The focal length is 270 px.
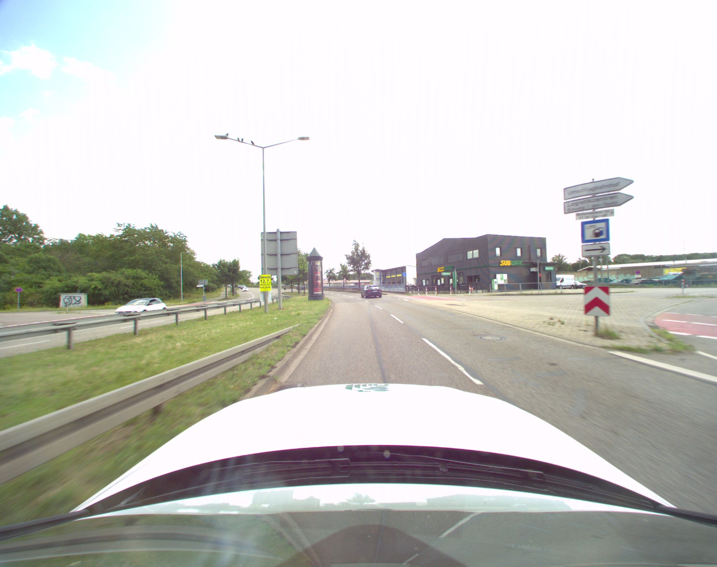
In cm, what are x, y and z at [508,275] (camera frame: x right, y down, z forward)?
(1880, -76, 3470)

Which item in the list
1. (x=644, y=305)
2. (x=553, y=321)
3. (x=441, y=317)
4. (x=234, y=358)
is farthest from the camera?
(x=644, y=305)

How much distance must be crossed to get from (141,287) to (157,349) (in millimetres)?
46335

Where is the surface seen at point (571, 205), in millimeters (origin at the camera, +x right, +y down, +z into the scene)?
(5634, -2054, 7260)

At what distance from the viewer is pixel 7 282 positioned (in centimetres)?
3732

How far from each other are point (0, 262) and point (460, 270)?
236 ft

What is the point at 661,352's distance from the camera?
5183 millimetres

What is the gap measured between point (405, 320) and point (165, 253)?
58.3 metres

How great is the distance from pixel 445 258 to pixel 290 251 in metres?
29.9

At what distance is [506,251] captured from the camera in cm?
3484

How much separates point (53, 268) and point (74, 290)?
7.61 metres

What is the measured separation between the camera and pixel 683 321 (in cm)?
879

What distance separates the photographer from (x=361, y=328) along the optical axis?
962 centimetres

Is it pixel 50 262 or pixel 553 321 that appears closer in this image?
pixel 553 321

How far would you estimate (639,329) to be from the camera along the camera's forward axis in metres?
7.70

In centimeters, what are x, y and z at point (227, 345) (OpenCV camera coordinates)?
(-348, 162, 688)

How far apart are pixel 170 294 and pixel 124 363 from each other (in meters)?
58.4

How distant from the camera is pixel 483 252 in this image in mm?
34851

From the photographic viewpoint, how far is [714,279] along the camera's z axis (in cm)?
3312

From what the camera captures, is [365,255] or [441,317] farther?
[365,255]

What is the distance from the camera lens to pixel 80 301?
37412 mm

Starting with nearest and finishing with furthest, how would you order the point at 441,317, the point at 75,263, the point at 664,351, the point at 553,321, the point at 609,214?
the point at 664,351 → the point at 609,214 → the point at 553,321 → the point at 441,317 → the point at 75,263

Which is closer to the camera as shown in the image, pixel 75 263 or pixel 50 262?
pixel 50 262
